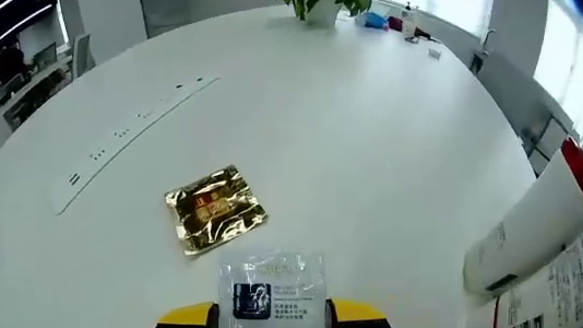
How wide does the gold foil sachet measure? 6.3 centimeters
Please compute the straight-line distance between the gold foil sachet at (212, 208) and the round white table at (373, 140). 17.3 centimeters
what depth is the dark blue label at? 12.8 centimeters
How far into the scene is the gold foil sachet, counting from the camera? 16.8 centimeters
